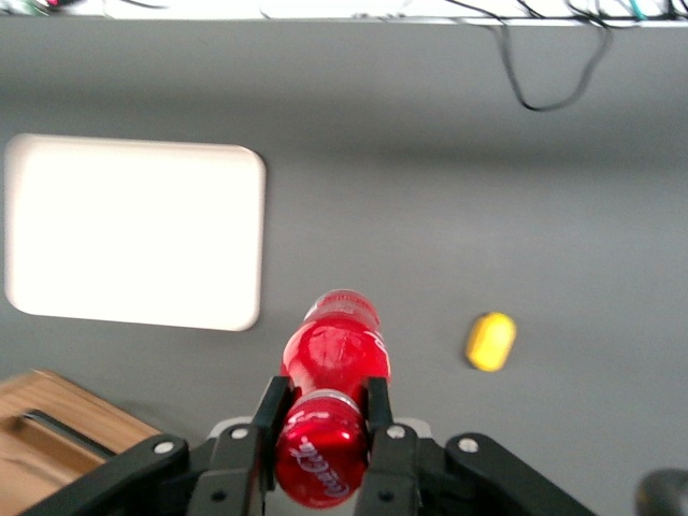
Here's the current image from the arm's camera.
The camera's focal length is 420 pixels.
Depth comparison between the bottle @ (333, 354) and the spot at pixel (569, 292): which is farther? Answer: The spot at pixel (569, 292)
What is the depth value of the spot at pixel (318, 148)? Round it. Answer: 23 in
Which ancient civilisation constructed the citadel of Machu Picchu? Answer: The Inca civilisation
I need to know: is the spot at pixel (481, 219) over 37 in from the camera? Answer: No
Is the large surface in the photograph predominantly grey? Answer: Yes, the large surface is predominantly grey.
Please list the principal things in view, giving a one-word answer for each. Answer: Bottle, tray, gripper, box, cables
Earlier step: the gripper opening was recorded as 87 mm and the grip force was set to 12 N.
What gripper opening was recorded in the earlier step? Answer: 87 mm
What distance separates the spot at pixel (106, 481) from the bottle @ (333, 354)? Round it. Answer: 3 in
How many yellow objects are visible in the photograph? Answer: There is one yellow object visible.
